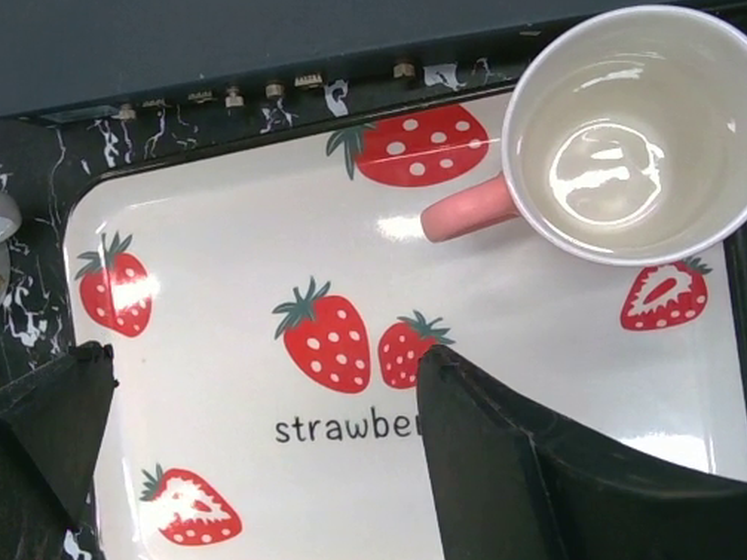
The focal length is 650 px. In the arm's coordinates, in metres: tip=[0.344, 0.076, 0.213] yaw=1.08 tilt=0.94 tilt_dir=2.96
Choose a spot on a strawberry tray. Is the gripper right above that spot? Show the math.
Strawberry tray: pixel (584, 348)
Going straight down, the gripper lands at: (420, 313)
Offset right in the image ≈ 0.077 m
Offset up in the image ≈ -0.015 m
Image right, in the arm's axes = (cos(yaw), sin(yaw)) = (cos(1.08), sin(1.08)) = (0.471, 0.882)
Image up, in the arm's axes = (-sin(yaw), cos(yaw)) = (-0.882, 0.471)
Move = offset right × image right + offset up × image up = 0.077 × (0.471, 0.882) + (-0.015) × (-0.882, 0.471) = (0.049, 0.061) m
Target = tip + move = (0.344, 0.076) + (0.049, 0.061) = (0.393, 0.137) m
Length of the move = √(0.049² + 0.061²) = 0.078 m
Lined up (within 0.02 m)? 0.078 ≥ 0.02, so no
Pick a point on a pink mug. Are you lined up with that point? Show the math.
Pink mug: pixel (643, 132)
Going straight down, the gripper lands at: (420, 313)
Offset right in the image ≈ 0.102 m
Offset up in the image ≈ 0.083 m
Image right, in the arm's axes = (cos(yaw), sin(yaw)) = (cos(1.08), sin(1.08)) = (0.471, 0.882)
Image up, in the arm's axes = (-sin(yaw), cos(yaw)) = (-0.882, 0.471)
Move = offset right × image right + offset up × image up = 0.102 × (0.471, 0.882) + 0.083 × (-0.882, 0.471) = (-0.025, 0.129) m
Target = tip + move = (0.344, 0.076) + (-0.025, 0.129) = (0.319, 0.205) m
Length of the move = √((-0.025)² + 0.129²) = 0.131 m
Lined up (within 0.02 m)? 0.131 ≥ 0.02, so no
